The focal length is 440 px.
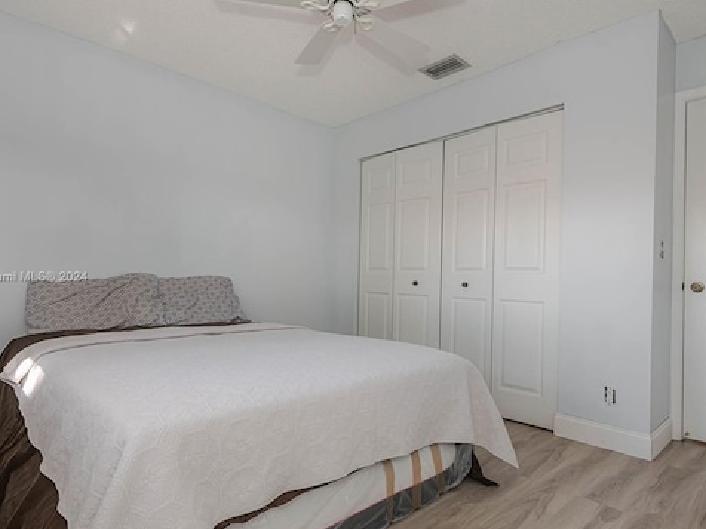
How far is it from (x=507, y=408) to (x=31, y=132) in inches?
137

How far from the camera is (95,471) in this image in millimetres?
1089

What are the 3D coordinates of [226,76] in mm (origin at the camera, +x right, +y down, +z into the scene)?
(-930, -1388, 3351)

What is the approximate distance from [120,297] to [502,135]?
108 inches

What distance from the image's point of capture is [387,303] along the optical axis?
12.7ft

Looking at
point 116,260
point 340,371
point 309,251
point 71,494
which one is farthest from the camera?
point 309,251

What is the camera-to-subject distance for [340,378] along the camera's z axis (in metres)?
1.53

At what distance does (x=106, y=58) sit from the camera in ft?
9.89

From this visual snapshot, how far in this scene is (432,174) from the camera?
140 inches

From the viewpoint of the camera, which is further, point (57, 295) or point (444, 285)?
point (444, 285)

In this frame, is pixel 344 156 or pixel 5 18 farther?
pixel 344 156

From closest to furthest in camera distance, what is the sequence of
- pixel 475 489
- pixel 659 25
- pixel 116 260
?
1. pixel 475 489
2. pixel 659 25
3. pixel 116 260

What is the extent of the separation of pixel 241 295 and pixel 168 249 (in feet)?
2.24

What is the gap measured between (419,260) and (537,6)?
190 centimetres

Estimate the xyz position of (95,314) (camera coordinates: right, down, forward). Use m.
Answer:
(-1.52, 0.30, 2.68)

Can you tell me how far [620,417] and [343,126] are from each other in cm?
334

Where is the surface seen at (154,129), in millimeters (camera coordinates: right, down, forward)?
(-1396, -951, 3221)

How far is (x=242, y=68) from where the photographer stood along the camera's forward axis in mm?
3221

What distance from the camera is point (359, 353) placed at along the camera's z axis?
189cm

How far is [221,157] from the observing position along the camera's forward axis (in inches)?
140

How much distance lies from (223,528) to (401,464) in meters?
0.72

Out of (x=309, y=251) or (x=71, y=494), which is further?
(x=309, y=251)

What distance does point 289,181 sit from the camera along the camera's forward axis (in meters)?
4.02
